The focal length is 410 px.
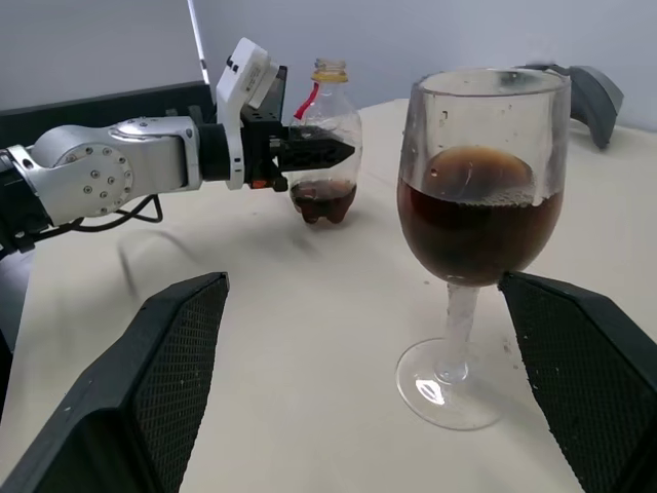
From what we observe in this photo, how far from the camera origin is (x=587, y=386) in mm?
70

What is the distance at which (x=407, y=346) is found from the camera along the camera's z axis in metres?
0.266

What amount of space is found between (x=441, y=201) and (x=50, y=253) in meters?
0.394

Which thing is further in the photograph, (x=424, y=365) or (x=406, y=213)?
(x=424, y=365)

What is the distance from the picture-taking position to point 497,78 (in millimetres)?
154

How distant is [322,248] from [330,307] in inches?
3.14

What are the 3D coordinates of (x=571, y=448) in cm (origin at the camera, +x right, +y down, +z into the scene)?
(4.7, 3.8, 7.5)

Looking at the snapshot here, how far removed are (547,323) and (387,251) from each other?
278mm

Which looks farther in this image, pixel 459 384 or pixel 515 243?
pixel 459 384

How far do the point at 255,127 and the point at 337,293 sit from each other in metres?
0.150

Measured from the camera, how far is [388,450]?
20.9 centimetres

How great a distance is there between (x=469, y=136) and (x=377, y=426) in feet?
0.518

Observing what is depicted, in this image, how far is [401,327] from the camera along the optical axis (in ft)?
0.920

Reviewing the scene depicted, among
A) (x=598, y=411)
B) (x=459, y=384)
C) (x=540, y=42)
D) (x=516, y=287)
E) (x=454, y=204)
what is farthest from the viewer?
(x=540, y=42)

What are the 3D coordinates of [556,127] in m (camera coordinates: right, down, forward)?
(0.084, -0.042, 0.143)

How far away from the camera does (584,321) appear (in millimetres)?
71

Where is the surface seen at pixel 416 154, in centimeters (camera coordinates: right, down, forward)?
(3.9, -3.6, 16.3)

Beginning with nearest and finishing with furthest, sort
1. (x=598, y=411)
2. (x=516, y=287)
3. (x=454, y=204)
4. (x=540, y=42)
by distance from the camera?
(x=598, y=411) < (x=516, y=287) < (x=454, y=204) < (x=540, y=42)

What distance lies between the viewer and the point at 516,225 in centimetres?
15.2

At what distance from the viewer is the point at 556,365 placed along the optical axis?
0.079 metres

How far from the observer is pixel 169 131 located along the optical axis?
1.033 ft

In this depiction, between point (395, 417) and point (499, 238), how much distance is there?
0.123 metres

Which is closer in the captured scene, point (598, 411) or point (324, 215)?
point (598, 411)
